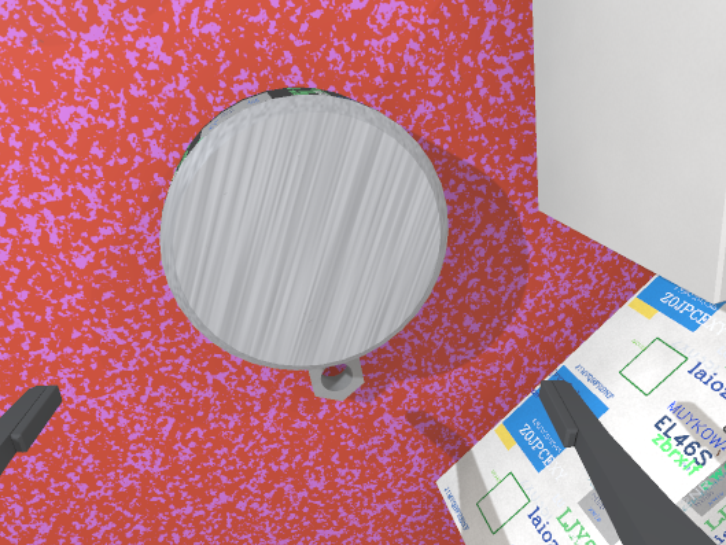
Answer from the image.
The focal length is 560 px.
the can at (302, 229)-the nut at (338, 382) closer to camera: The can.
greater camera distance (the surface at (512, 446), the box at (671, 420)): The surface at (512, 446).
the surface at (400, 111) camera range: 0.19 m.
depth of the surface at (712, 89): 0.12 m.
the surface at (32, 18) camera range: 0.15 m.
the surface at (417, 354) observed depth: 0.22 m.
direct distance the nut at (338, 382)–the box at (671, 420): 0.12 m.
